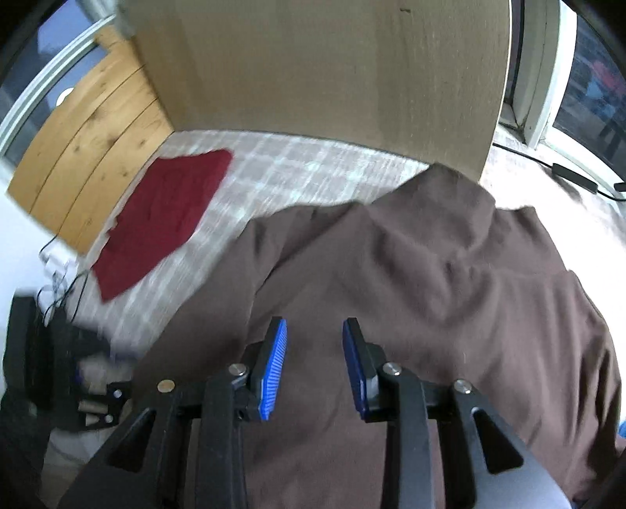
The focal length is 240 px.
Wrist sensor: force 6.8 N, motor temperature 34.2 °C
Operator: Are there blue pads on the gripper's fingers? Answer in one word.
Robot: Yes
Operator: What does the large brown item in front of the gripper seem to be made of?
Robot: Fabric
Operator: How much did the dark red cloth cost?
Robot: Can't tell from the photo
Operator: what is distance between the point at column 283, row 233 and the point at column 284, row 100
In centimeters, please. Round it. Tell me briefly.
Robot: Roughly 18 cm.
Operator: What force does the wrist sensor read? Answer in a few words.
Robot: 6.8 N
